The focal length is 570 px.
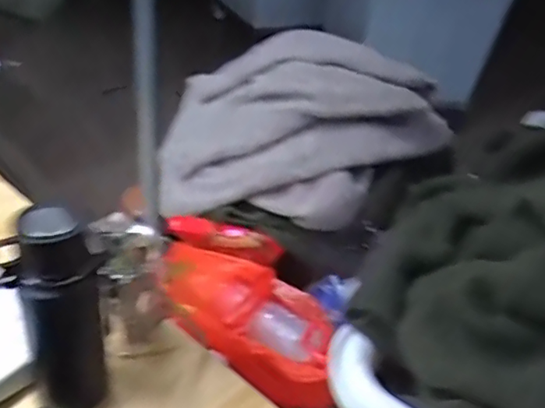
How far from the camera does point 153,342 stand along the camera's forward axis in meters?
0.703

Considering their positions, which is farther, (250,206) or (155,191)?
(250,206)

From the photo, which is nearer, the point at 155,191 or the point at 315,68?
the point at 155,191

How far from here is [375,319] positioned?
1.880 ft

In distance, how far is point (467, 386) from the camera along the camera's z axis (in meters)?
0.462

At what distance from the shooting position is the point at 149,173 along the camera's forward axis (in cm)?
66.1

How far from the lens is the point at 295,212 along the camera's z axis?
38.42 inches

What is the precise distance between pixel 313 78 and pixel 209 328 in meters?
0.481

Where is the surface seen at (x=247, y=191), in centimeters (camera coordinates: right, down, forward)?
(-4.2, -2.1, 96.8)

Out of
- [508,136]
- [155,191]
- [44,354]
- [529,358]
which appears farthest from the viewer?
[508,136]

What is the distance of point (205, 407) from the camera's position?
25.42 inches

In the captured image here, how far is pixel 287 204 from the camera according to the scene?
97.0 cm

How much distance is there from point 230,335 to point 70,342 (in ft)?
0.802

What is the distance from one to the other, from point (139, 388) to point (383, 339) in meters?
0.297

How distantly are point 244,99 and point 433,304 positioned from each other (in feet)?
2.029

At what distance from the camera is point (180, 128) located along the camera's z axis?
43.83 inches

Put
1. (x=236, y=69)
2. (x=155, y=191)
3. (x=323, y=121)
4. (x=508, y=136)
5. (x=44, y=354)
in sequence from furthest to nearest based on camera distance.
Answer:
1. (x=236, y=69)
2. (x=323, y=121)
3. (x=508, y=136)
4. (x=155, y=191)
5. (x=44, y=354)

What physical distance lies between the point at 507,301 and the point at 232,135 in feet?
2.164

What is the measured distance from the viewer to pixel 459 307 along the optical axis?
505mm

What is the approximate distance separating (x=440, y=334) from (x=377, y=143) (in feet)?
1.825

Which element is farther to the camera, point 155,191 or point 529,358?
point 155,191

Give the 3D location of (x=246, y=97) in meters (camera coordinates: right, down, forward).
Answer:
(-0.046, -0.191, 1.024)

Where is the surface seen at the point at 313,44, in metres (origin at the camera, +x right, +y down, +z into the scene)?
(0.075, -0.291, 1.043)
